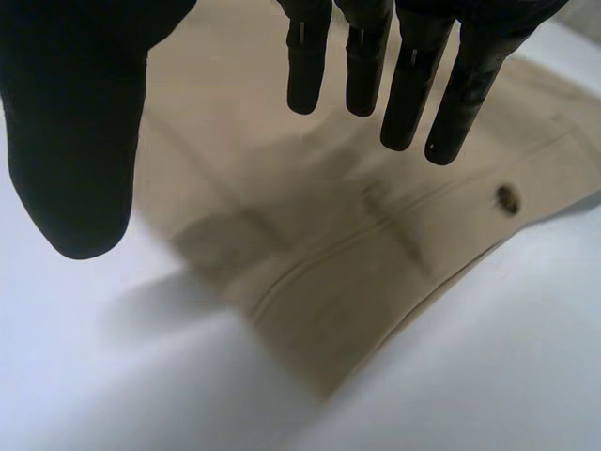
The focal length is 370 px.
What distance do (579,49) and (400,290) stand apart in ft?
1.895

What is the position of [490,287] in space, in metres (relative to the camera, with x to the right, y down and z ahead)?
(0.101, 0.034, 0.191)

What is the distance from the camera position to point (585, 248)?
22.6cm

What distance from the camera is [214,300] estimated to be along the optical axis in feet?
0.529

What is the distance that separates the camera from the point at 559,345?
0.178m

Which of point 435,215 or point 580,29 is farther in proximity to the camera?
point 580,29

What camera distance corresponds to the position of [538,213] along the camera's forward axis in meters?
0.232

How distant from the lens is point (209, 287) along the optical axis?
16.3 cm

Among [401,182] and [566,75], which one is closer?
[401,182]

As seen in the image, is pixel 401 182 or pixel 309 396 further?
pixel 401 182

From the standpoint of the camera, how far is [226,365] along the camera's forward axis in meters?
0.146

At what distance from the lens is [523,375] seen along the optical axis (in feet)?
0.540

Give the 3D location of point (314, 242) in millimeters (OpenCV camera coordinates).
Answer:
(8, 10, 178)

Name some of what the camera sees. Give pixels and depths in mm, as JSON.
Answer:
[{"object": "fabric", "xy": [310, 215], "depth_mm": 190}, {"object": "dark button", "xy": [507, 198], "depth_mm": 234}]

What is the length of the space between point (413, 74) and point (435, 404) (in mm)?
128

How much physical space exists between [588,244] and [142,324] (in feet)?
0.850

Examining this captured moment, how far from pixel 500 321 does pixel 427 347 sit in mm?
45

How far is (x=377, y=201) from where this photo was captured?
0.204 metres
